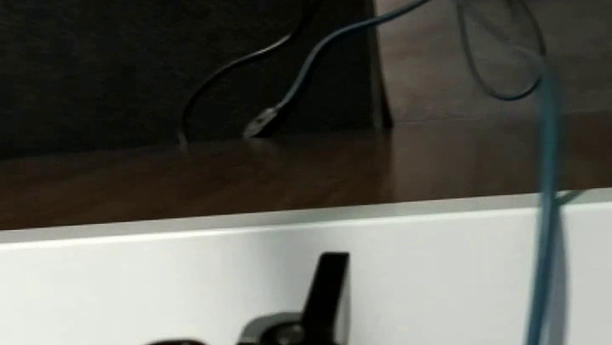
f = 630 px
The distance between the lens and point column 457, row 98 is 112.6cm.
The camera is separated from point column 337, row 212 by 33.2cm.
Point column 97, row 123 appears at a camera distance of 125.2cm.
